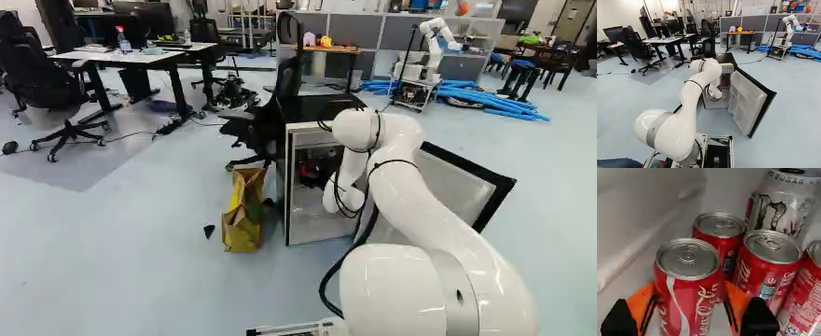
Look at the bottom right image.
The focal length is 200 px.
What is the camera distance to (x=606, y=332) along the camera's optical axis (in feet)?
0.371

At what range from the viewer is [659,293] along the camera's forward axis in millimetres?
164

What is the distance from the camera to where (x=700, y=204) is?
1.155ft

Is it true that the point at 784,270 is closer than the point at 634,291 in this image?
Yes

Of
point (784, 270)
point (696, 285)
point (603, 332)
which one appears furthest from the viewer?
point (784, 270)

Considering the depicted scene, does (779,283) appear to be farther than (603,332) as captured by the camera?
Yes

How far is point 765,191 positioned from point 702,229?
0.253 ft

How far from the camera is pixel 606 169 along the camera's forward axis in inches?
5.59

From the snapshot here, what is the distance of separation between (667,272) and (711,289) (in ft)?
0.128

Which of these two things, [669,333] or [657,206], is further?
[657,206]

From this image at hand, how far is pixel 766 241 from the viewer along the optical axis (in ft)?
0.638

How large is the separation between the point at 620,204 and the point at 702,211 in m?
0.219

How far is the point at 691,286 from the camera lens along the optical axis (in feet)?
0.492

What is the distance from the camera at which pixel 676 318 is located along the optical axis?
0.170 meters

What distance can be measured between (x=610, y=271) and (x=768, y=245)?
0.480ft

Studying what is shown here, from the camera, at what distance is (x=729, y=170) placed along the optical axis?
33.4 cm

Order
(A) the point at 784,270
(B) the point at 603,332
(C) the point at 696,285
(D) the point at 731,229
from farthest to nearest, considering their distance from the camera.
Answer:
(D) the point at 731,229, (A) the point at 784,270, (C) the point at 696,285, (B) the point at 603,332

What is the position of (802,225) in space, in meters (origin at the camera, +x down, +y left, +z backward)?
(-0.027, -0.095, -0.216)

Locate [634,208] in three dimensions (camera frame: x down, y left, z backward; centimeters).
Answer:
(-4.2, 7.2, -18.7)

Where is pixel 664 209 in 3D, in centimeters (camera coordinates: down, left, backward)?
(-5.2, 5.5, -24.1)

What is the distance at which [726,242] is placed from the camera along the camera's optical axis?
19.7 cm

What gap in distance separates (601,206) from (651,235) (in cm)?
8.2

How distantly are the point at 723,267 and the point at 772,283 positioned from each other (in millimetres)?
51
